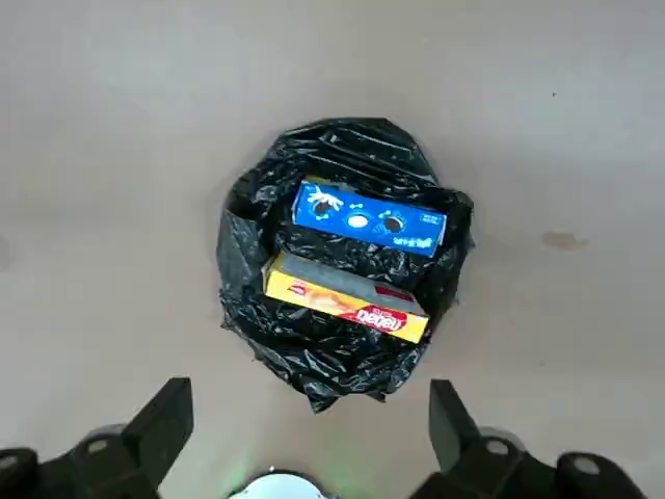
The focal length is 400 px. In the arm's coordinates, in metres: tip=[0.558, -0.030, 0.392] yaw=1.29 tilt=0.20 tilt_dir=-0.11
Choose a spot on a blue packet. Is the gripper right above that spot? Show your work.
Blue packet: pixel (326, 208)
Where the gripper would land: (321, 209)
Gap right in the picture: about 0.006 m
Gap up in the picture: about 0.002 m
Picture right, in the arm's axes = (cos(yaw), sin(yaw)) = (cos(1.29), sin(1.29)) = (0.277, 0.961)
Picture up, in the arm's axes = (-sin(yaw), cos(yaw)) = (-0.961, 0.277)
Move = gap right * picture right + gap up * picture up = 0.006 * (0.277, 0.961) + 0.002 * (-0.961, 0.277) = (0.000, 0.006) m
Goal = tip + move = (0.558, -0.030) + (0.000, 0.006) = (0.558, -0.024) m
Length of the move = sqrt(0.000^2 + 0.006^2) = 0.006 m
Lined up (within 0.02 m)? 0.006 < 0.02, so yes
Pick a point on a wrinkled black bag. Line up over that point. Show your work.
Wrinkled black bag: pixel (330, 358)
Where the gripper would land: (321, 209)
Gap right in the picture: about 0.007 m
Gap up in the picture: about -0.220 m
Picture right, in the arm's axes = (cos(yaw), sin(yaw)) = (cos(1.29), sin(1.29)) = (0.277, 0.961)
Picture up, in the arm's axes = (-sin(yaw), cos(yaw)) = (-0.961, 0.277)
Move = gap right * picture right + gap up * picture up = 0.007 * (0.277, 0.961) + (-0.220) * (-0.961, 0.277) = (0.213, -0.054) m
Goal = tip + move = (0.558, -0.030) + (0.213, -0.054) = (0.771, -0.084) m
Length of the move = sqrt(0.213^2 + (-0.054)^2) = 0.220 m
Lined up to begin with (within 0.02 m)? 0.220 >= 0.02, so no
